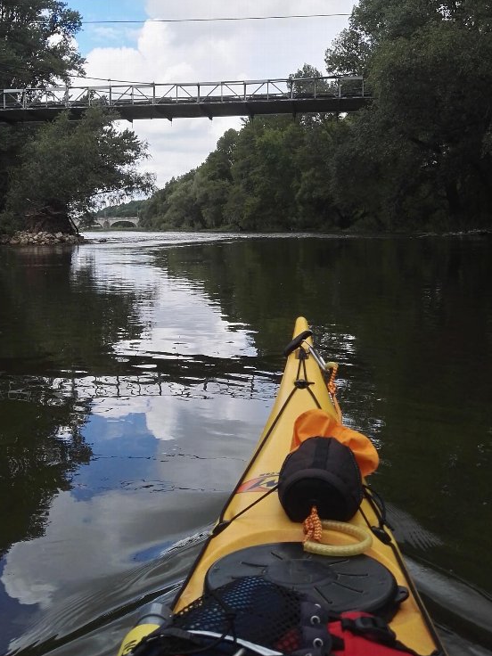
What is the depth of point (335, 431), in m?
2.41
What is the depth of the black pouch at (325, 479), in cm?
208.4
